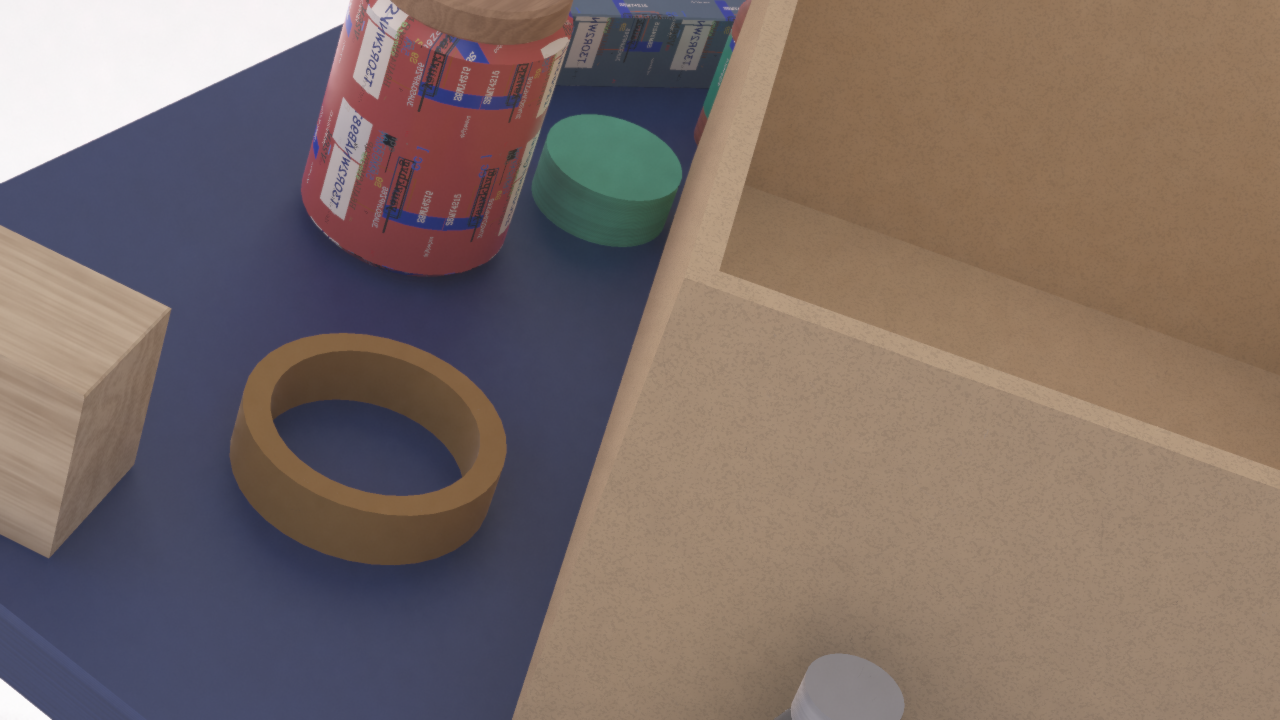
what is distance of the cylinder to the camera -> 1150 millimeters
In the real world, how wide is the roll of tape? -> 93 millimeters
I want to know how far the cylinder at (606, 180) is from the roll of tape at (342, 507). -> 246 millimeters
